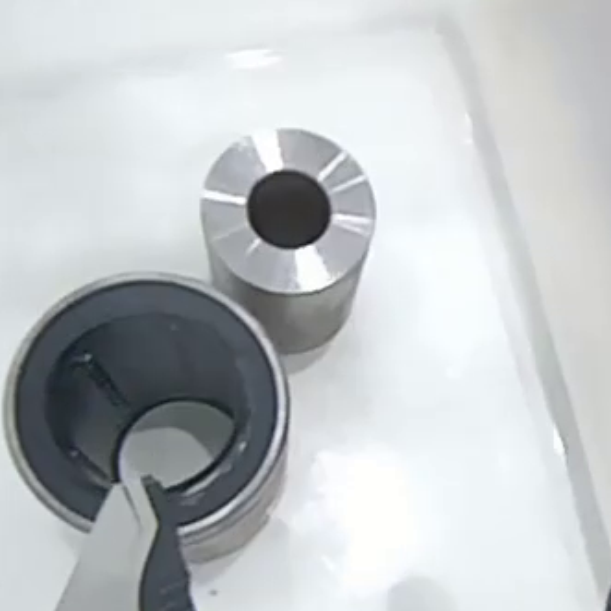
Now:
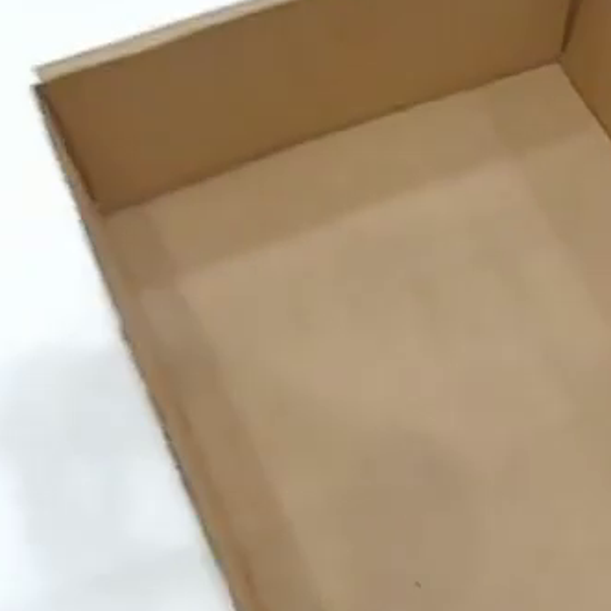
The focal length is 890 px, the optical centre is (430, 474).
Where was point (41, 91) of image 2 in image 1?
out of view
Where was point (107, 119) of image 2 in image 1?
out of view
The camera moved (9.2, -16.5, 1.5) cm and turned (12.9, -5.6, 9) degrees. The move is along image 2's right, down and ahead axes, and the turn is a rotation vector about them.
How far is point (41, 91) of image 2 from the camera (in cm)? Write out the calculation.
Same point in image 1: out of view, so can't triangulate
Estimated depth ≈ 28.0 cm
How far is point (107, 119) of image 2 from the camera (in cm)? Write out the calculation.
Same point in image 1: out of view, so can't triangulate
Estimated depth ≈ 30.1 cm
